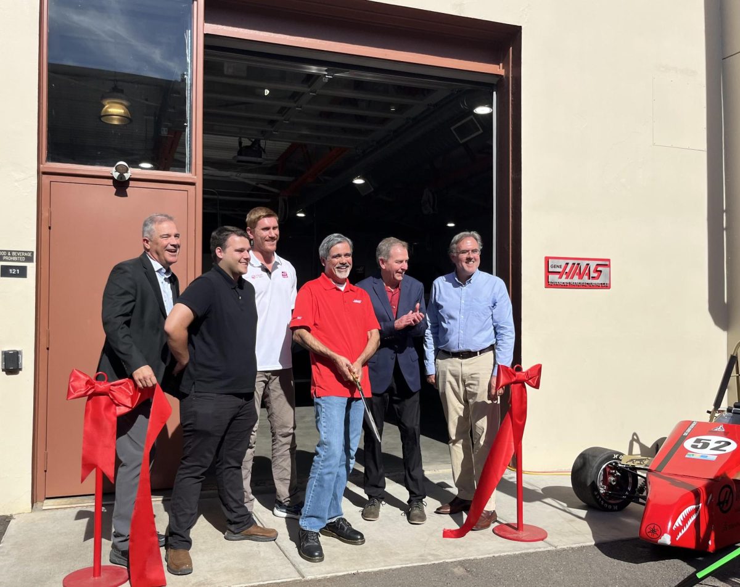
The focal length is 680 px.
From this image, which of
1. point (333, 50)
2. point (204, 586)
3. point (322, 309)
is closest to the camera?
point (204, 586)

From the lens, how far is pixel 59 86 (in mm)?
5035

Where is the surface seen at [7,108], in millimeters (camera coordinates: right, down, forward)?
(-2556, -1303, 4789)

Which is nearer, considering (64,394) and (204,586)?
(204,586)

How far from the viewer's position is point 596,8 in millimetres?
6352

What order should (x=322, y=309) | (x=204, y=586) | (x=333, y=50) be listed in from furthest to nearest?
(x=333, y=50) > (x=322, y=309) > (x=204, y=586)

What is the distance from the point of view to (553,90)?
20.4 feet

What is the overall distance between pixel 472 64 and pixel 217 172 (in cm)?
760

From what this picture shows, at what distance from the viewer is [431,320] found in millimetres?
5164

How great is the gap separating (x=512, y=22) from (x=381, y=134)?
4146mm

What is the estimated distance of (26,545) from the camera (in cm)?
417

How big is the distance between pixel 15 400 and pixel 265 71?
14.4 feet

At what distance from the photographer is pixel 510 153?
6.25 m

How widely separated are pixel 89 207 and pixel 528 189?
3677 millimetres

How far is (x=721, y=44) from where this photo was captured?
22.5ft

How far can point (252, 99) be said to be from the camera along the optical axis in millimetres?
8438

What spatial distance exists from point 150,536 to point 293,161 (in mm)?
9653

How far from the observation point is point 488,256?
1284 cm

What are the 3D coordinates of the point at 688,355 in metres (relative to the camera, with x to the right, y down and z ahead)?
(3.13, 0.61, 6.66)

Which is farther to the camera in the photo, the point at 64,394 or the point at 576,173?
the point at 576,173

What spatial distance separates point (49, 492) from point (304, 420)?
4.37 meters

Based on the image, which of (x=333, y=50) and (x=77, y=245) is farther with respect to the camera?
(x=333, y=50)

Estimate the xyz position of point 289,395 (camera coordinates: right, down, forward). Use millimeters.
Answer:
(-570, 723, 4809)
